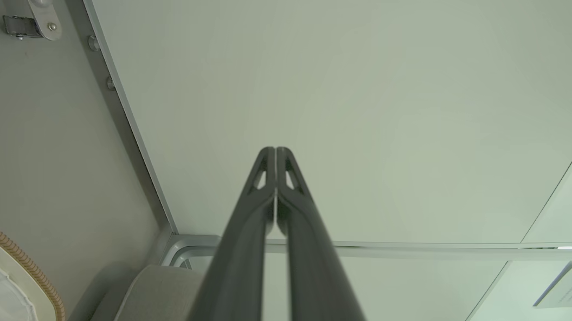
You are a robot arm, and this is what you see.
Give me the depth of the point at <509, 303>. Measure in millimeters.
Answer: approx. 1000 mm
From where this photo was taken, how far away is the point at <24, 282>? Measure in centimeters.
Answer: approx. 33.5 cm
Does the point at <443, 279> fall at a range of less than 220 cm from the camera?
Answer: yes
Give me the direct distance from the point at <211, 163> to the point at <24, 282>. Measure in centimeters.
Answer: approx. 44.1 cm
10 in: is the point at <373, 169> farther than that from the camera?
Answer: yes
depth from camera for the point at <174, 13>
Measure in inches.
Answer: approx. 19.5 in
